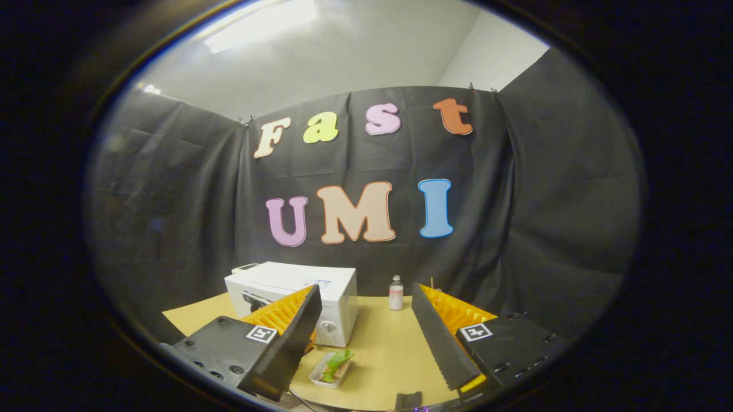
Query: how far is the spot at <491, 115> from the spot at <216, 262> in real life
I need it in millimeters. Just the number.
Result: 1976
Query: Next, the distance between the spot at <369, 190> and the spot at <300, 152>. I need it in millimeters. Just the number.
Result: 484
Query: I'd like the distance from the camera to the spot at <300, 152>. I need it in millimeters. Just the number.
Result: 972
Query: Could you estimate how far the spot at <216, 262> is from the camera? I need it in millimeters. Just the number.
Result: 823
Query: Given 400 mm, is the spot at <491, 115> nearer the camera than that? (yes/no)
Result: no
